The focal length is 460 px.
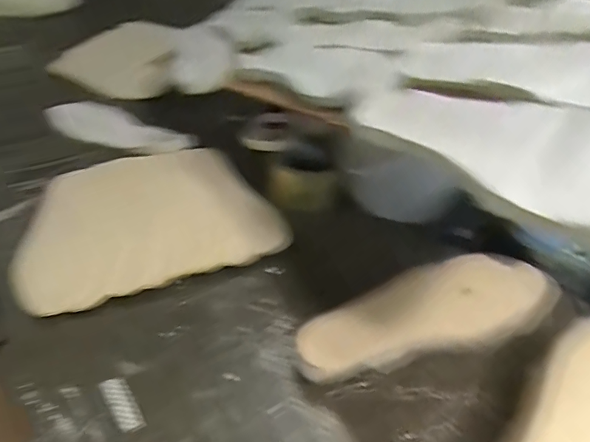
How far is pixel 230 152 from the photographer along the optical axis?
0.610m

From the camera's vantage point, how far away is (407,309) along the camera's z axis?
49.1cm

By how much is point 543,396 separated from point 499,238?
0.230 m

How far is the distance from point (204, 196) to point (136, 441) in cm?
31.9

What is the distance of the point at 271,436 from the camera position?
42.0 cm

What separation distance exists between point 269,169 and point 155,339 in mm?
283

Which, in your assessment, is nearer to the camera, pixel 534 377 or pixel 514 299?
pixel 534 377

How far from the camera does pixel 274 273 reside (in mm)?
559

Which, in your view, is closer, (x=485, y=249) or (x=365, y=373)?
(x=365, y=373)

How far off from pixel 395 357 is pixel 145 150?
47.8 cm

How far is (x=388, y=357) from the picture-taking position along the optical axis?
18.30 inches

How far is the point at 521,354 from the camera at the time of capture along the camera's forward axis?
0.470 metres

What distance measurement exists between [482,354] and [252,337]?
0.241m

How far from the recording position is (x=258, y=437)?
42.0cm

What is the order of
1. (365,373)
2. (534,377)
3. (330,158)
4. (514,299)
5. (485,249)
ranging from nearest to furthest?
(534,377), (365,373), (514,299), (485,249), (330,158)

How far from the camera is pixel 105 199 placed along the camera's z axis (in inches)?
24.37

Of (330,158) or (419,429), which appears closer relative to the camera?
(419,429)

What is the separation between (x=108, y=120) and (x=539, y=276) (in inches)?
28.35

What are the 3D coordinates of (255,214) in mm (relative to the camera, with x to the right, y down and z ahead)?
(-58, -9, 667)

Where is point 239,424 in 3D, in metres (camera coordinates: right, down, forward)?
(-0.052, 0.190, 0.428)

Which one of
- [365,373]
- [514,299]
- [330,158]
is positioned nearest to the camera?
[365,373]

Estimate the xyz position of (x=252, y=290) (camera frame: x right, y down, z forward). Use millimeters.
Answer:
(-50, 82, 540)

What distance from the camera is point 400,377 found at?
0.458 meters
